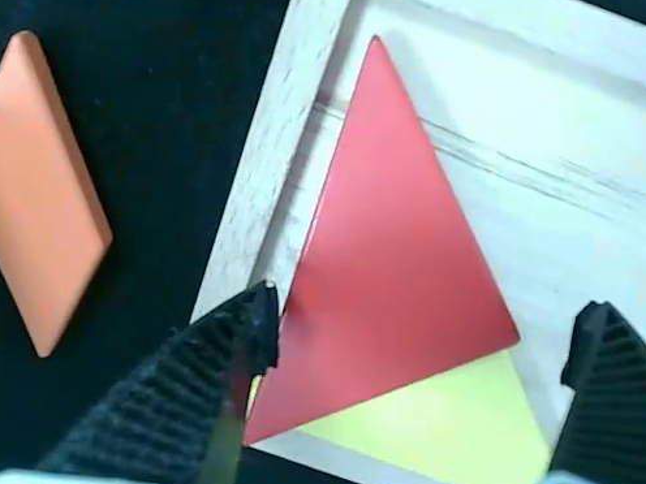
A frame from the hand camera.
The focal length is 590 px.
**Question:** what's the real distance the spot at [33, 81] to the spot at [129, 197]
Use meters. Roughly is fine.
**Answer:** Around 0.03 meters, point to point.

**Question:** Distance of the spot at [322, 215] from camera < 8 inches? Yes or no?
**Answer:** Yes.

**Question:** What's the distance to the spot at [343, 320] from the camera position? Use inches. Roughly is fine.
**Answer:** Depth: 6 inches.

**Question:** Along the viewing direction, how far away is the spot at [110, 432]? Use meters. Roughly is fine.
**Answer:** The spot at [110, 432] sits about 0.09 meters away.

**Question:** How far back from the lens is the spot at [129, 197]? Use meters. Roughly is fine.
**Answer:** The camera is 0.14 meters from the spot at [129, 197].

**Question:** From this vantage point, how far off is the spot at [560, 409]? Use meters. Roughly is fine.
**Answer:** I'd say 0.15 meters.

